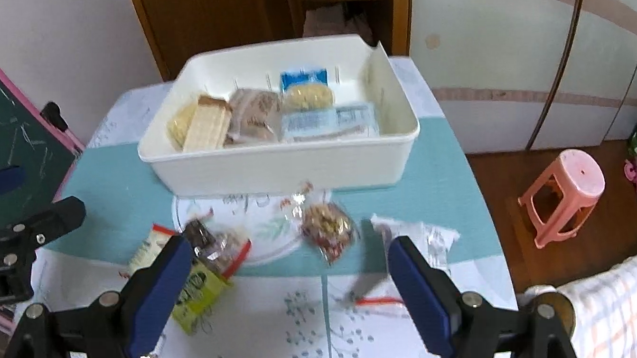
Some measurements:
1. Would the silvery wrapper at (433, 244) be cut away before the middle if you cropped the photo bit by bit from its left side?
No
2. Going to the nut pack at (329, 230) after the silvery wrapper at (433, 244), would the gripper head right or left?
Left
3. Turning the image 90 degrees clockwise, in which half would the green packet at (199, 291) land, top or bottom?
Top
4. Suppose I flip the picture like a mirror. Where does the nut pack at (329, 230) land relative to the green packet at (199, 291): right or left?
Left
